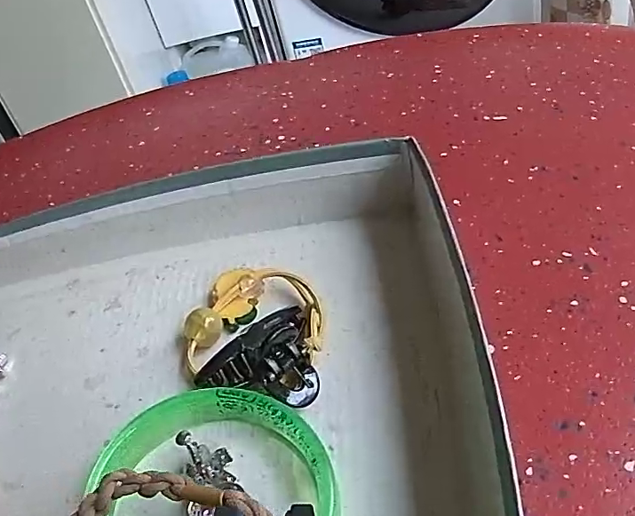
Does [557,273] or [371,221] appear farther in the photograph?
[371,221]

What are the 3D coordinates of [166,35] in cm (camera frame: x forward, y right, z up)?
(118.7, -33.2, 54.3)

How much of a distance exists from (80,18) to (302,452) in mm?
929

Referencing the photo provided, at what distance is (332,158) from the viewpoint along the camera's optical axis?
0.678 feet

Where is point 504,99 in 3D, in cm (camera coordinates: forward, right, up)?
(28.6, 10.4, 9.3)

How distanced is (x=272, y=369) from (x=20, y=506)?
0.329 feet

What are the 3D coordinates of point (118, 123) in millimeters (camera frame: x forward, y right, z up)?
(349, -131, 97)

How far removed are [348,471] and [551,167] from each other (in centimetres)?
17.1

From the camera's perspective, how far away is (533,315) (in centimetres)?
18.0

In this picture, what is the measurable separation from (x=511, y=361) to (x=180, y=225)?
0.14 m

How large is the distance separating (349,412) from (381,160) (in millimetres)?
97

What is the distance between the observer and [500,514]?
0.352ft

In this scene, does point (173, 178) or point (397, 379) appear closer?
point (397, 379)

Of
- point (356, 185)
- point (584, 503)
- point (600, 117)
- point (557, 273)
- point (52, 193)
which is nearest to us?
point (584, 503)

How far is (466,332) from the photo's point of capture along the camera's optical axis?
0.14m

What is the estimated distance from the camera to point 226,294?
7.52 inches

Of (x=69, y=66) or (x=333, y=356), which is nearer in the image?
(x=333, y=356)

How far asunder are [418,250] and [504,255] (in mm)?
34

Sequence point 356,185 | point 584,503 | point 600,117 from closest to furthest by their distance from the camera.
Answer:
point 584,503 → point 356,185 → point 600,117

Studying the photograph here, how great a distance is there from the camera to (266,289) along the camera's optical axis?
203 millimetres

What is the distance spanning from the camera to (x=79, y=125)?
365 mm

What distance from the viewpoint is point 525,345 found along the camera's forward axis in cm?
17.2

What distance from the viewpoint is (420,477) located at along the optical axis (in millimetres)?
142
